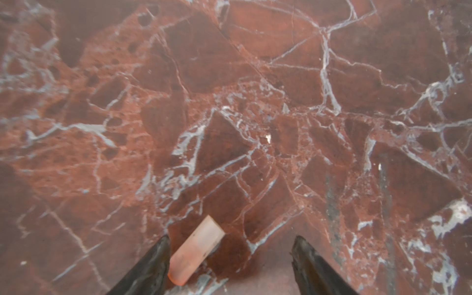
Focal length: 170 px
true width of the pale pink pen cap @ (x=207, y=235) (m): 0.017
